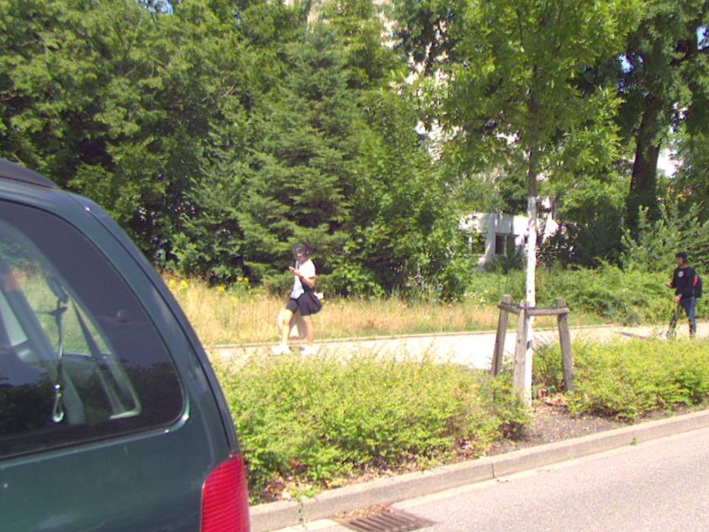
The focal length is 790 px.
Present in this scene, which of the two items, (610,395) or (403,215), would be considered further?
(403,215)

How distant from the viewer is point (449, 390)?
20.9 ft

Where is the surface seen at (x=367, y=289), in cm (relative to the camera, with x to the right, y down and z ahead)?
(35, 53, 1857)

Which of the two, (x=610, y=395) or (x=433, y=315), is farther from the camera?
(x=433, y=315)

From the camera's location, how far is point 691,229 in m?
23.3

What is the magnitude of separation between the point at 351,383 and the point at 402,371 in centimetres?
73

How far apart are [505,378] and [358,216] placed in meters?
12.7

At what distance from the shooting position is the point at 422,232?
17651 millimetres

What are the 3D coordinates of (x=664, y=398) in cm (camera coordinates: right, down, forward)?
(331, 135, 844)

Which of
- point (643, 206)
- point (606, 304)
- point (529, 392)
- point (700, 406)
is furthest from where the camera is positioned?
point (643, 206)

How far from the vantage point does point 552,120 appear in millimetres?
8745

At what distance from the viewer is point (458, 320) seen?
1596 centimetres

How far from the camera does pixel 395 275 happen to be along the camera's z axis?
19.0 m

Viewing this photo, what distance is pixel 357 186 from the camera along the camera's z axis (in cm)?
1983

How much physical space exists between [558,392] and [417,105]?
3377mm

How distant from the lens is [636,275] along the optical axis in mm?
20288

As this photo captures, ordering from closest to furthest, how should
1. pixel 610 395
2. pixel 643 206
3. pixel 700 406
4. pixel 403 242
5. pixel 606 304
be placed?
1. pixel 610 395
2. pixel 700 406
3. pixel 403 242
4. pixel 606 304
5. pixel 643 206

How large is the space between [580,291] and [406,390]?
14350mm

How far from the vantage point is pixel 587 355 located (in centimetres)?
883

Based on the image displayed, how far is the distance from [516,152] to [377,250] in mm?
11389

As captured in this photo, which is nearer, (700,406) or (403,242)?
(700,406)

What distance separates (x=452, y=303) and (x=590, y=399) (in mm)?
11804

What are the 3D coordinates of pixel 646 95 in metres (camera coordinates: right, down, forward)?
(8.84, -4.94, 24.03)
